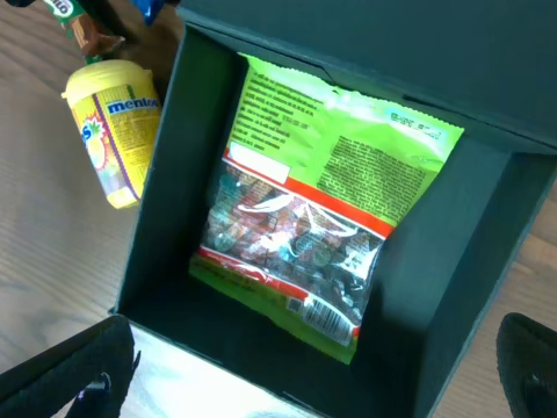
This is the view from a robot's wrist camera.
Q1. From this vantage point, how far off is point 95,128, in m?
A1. 0.250 m

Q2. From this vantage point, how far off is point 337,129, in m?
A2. 0.242 m

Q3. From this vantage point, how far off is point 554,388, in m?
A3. 0.065 m

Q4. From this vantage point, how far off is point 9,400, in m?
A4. 0.066 m

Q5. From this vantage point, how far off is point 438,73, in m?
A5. 0.163 m

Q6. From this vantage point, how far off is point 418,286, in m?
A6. 0.259 m

